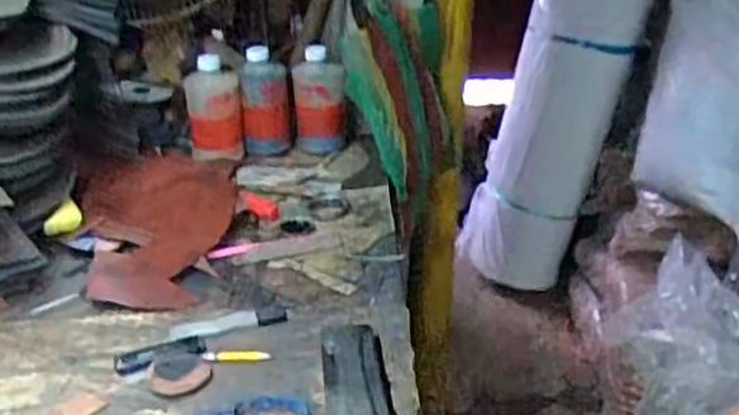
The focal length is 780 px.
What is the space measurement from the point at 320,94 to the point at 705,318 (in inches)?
38.03

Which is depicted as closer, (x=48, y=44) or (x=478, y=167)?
(x=48, y=44)

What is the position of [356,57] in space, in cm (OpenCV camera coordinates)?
(-1.8, -20.3, 105.8)

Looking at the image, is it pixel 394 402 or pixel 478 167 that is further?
pixel 478 167

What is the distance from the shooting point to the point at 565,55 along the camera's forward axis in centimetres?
205.8

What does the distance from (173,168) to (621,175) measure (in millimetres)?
1428

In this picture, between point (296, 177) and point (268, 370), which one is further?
point (296, 177)

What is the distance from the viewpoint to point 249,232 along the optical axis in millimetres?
956

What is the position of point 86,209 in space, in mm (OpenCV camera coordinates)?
(-333, 2, 920)

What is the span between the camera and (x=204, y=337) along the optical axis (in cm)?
75.0

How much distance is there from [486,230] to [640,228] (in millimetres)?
476

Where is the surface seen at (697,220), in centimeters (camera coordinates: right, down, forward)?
(76.3, 3.1, 181.7)

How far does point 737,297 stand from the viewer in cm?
160.5

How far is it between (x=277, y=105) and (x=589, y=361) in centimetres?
117.7

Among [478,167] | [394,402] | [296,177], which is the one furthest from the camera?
[478,167]

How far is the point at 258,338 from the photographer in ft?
2.47

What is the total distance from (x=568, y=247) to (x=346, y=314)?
4.734 ft

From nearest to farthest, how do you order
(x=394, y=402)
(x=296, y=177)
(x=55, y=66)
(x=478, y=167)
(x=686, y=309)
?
(x=394, y=402)
(x=55, y=66)
(x=296, y=177)
(x=686, y=309)
(x=478, y=167)

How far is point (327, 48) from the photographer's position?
1.08m

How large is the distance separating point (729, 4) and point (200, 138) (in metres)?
1.28

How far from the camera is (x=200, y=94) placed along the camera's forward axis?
42.79 inches

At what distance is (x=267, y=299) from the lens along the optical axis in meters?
0.82

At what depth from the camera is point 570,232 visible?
6.978 ft
